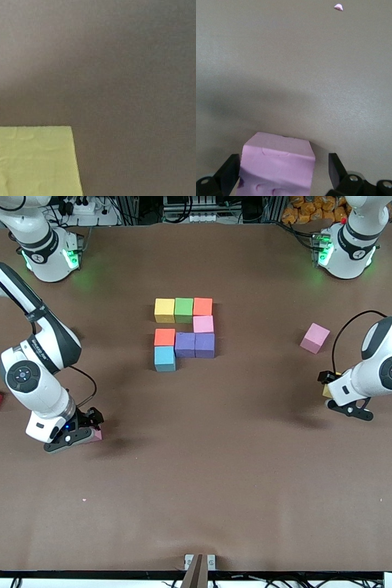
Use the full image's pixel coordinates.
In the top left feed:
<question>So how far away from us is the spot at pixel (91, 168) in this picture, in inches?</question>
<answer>7.5 inches.</answer>
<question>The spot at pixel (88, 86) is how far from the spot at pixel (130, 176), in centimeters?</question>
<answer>5.4 centimeters.</answer>
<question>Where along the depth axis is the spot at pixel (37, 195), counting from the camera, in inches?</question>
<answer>5.2 inches.</answer>
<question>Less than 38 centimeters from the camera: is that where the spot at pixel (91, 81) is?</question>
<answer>Yes.</answer>
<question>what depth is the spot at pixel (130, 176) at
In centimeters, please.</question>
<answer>19.8 centimeters.</answer>
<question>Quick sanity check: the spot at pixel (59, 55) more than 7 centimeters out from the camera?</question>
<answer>Yes.</answer>
